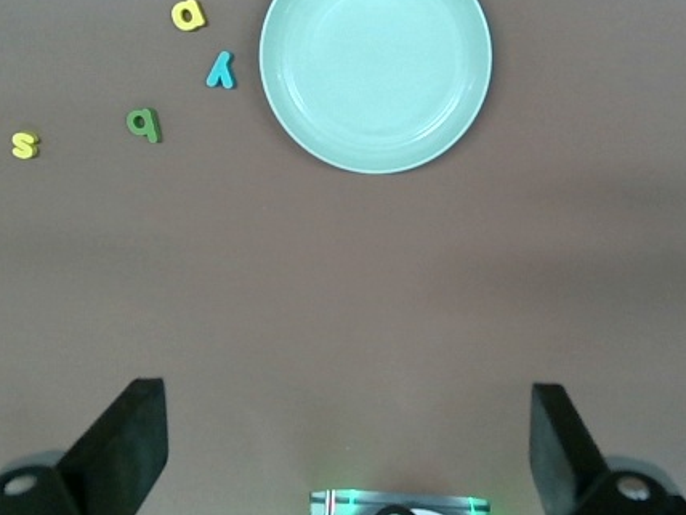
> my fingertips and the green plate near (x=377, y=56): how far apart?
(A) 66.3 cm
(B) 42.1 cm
B
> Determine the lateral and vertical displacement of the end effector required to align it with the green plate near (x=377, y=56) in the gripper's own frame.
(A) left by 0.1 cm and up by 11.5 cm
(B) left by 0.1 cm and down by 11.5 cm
A
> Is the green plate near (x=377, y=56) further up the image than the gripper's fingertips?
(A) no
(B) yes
B
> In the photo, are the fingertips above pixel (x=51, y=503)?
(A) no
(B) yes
B
